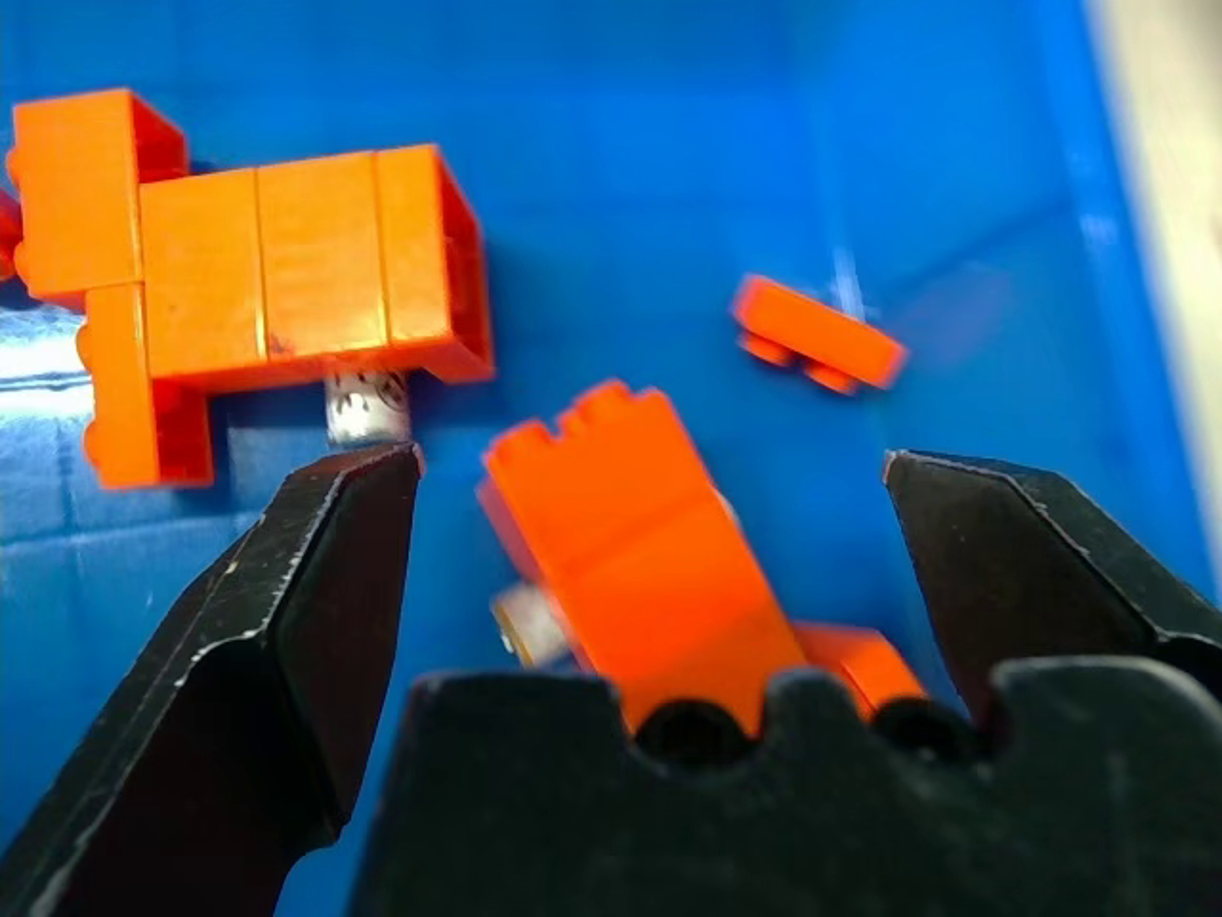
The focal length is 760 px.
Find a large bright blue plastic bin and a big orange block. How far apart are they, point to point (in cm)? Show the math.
Large bright blue plastic bin: pixel (808, 186), depth ≈ 16.3 cm
Big orange block: pixel (291, 272), depth ≈ 11.3 cm
Gap in the image plane ≈ 9.7 cm
Depth gap = 16.3 - 11.3 = 5.0 cm
Distance = sqrt(gap in the image plane^2 + depth gap^2) = sqrt(9.7^2 + 5.0^2) = 10.9 cm
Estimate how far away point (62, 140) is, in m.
0.115
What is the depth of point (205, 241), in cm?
11.4
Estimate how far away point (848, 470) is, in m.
0.156
